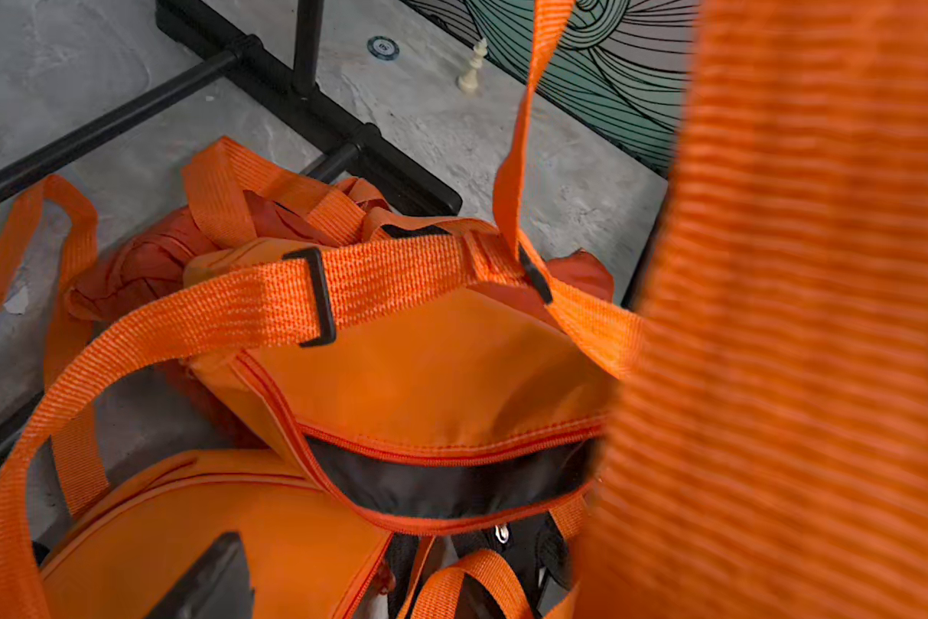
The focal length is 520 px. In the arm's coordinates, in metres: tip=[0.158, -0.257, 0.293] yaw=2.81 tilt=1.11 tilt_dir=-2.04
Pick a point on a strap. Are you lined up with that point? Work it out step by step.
Strap: at (86, 480)
Going straight down, the gripper lands at: (324, 609)
Error right in the picture ~ -0.146 m
Error up in the picture ~ 0.065 m
Picture right, in the arm's axes = (cos(yaw), sin(yaw)) = (cos(2.81), sin(2.81)) = (-0.946, 0.326)
Picture up, in the arm's axes = (-sin(yaw), cos(yaw)) = (-0.326, -0.946)
Move = error right * picture right + error up * picture up = -0.146 * (-0.946, 0.326) + 0.065 * (-0.326, -0.946) = (0.117, -0.109) m
Target = tip + move = (0.158, -0.257) + (0.117, -0.109) = (0.275, -0.366) m
Length of the move = sqrt(0.117**2 + (-0.109)**2) = 0.160 m
Lined up (within 0.02 m)? 0.160 >= 0.02, so no
